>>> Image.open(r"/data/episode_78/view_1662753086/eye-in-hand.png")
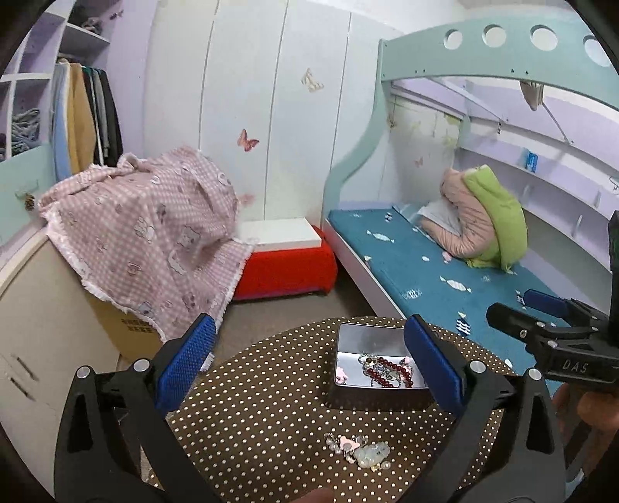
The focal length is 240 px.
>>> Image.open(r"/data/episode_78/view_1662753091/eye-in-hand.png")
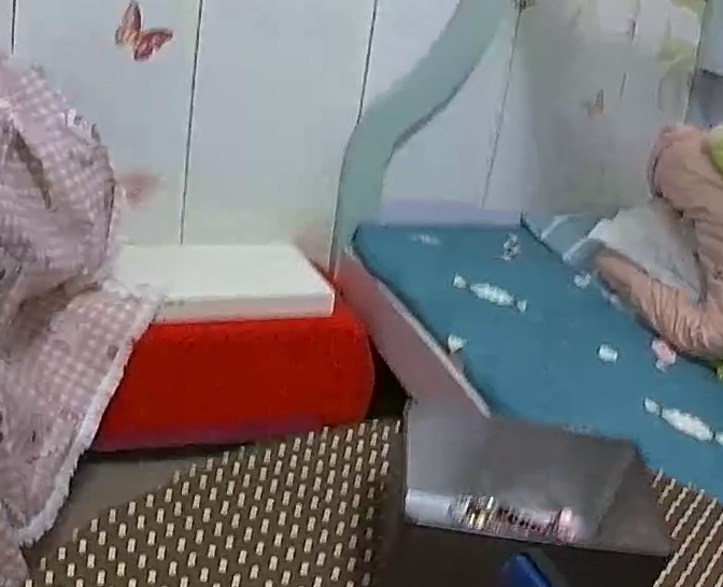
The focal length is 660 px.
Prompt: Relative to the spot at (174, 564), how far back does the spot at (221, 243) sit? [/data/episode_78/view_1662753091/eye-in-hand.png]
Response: 49.4 inches

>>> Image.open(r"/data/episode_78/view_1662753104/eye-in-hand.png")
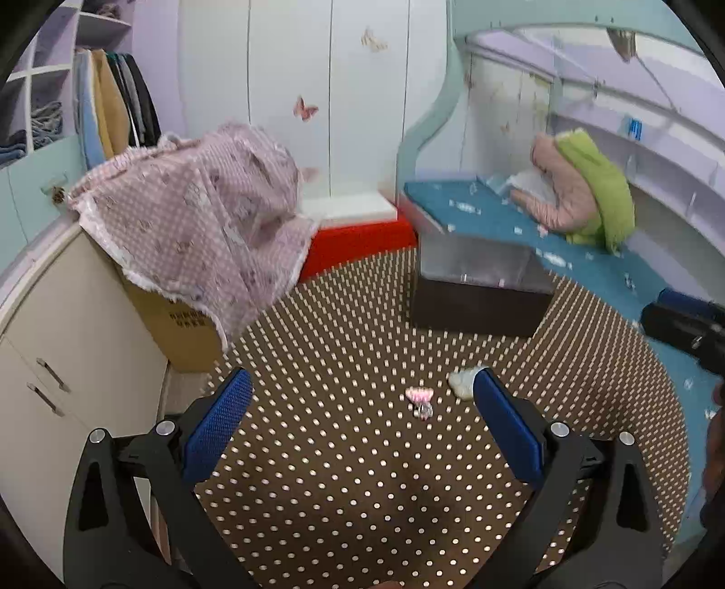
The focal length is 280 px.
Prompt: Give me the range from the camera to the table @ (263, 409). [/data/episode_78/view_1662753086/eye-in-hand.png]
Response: 9.4 inches

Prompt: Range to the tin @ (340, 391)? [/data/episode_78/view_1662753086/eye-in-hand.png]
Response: 8.7 inches

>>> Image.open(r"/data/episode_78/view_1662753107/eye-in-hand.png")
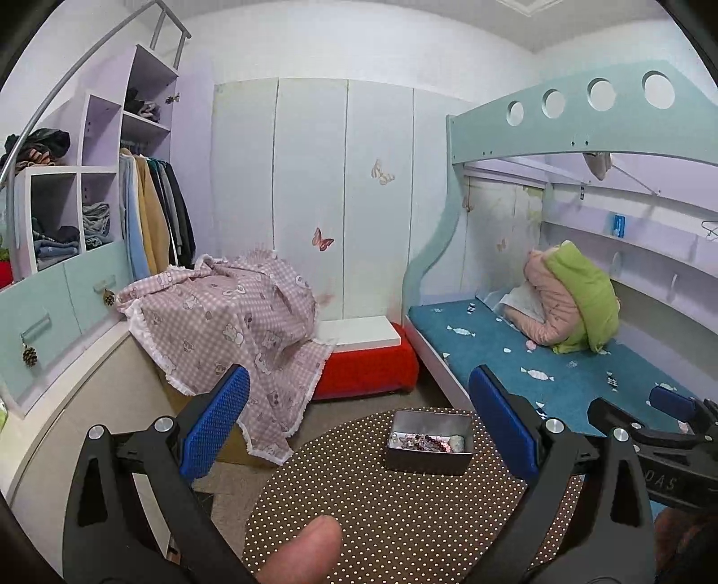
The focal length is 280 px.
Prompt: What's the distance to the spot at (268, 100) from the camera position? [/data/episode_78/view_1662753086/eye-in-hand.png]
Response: 44.0 inches

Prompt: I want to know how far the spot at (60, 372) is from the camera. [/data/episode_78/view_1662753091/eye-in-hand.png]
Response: 42.9 inches

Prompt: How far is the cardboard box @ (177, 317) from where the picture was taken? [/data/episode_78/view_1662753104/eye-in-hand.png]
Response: 32.5 inches

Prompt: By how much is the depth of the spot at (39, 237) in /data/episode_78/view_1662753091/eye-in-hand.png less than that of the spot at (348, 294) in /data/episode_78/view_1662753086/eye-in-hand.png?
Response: 22.7 inches

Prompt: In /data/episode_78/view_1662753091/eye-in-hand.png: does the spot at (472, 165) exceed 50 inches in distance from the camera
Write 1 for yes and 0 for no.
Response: 1

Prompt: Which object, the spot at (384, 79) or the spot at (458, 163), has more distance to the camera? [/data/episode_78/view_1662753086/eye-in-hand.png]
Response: The spot at (458, 163)

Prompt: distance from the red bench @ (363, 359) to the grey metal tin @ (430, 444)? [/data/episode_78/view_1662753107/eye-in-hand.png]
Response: 38.6 inches

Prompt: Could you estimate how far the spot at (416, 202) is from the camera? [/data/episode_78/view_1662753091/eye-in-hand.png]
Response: 67.0 inches

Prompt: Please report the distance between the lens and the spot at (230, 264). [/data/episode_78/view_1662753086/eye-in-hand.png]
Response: 44.4 inches

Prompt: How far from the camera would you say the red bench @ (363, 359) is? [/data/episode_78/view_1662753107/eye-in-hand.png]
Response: 55.8 inches

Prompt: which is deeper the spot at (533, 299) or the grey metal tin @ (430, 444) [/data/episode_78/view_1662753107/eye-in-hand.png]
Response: The spot at (533, 299)

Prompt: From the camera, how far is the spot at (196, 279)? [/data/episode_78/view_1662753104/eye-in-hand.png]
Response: 28.3 inches

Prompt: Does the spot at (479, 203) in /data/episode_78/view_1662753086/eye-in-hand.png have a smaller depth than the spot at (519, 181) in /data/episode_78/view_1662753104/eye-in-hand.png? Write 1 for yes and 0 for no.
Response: 1

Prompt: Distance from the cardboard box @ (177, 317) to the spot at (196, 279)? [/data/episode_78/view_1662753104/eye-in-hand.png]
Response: 9.3 inches

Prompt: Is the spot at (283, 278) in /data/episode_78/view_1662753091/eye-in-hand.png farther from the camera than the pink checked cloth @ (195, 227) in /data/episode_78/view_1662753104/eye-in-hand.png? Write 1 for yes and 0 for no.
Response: 1

